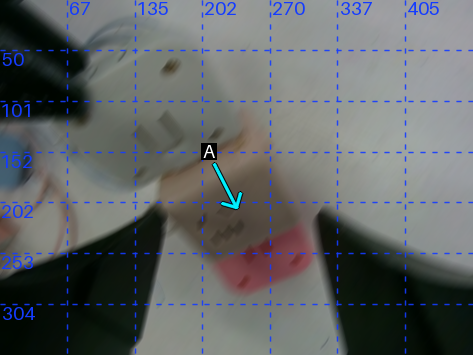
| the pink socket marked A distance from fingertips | 1.2 cm. |
